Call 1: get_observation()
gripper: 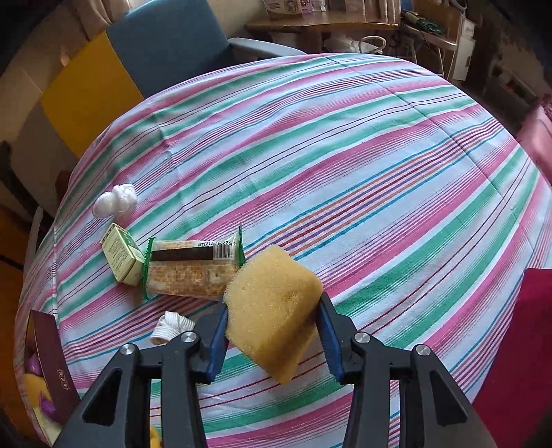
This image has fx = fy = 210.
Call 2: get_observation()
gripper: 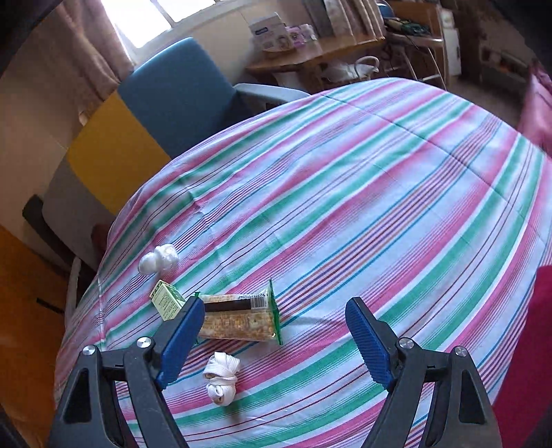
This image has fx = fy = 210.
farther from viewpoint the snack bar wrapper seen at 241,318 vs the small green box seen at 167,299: the small green box
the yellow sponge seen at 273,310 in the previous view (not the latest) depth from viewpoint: 0.10 metres
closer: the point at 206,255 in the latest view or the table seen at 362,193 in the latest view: the table seen at 362,193 in the latest view
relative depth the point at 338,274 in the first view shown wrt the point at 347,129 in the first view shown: -0.05 metres
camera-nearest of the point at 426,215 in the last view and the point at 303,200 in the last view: the point at 426,215 in the last view
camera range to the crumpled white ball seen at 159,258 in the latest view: 0.28 metres
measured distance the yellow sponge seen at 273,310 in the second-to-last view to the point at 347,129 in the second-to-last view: 0.21 metres
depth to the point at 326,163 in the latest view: 0.27 metres
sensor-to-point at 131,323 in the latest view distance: 0.28 metres
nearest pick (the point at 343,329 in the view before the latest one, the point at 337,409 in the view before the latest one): the point at 343,329 in the view before the latest one
